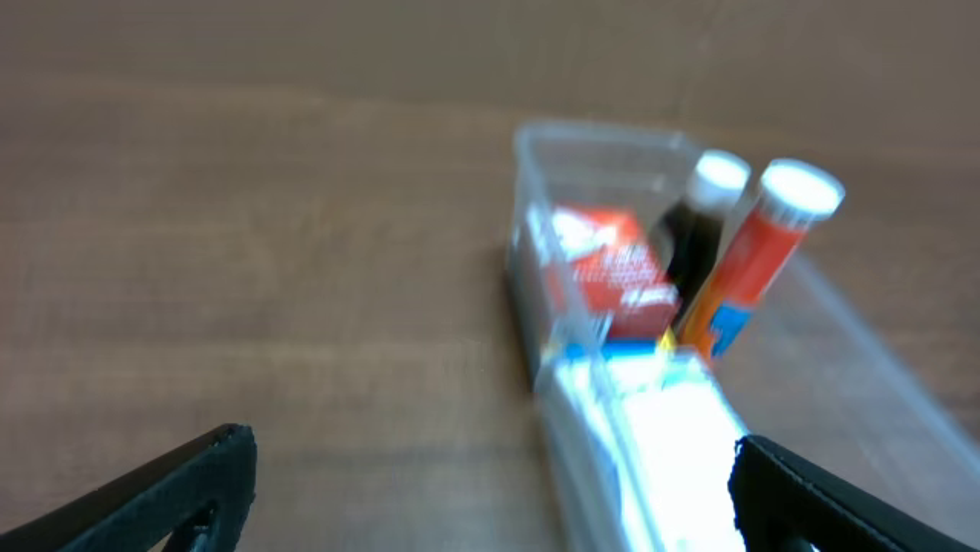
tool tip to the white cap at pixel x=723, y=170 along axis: 21.1 centimetres.
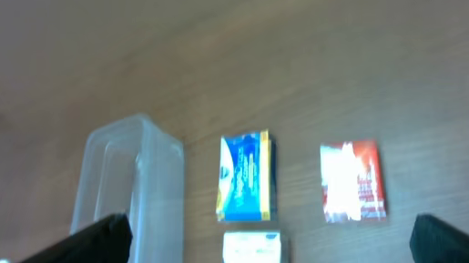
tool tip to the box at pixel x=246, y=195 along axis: 25.8 centimetres.
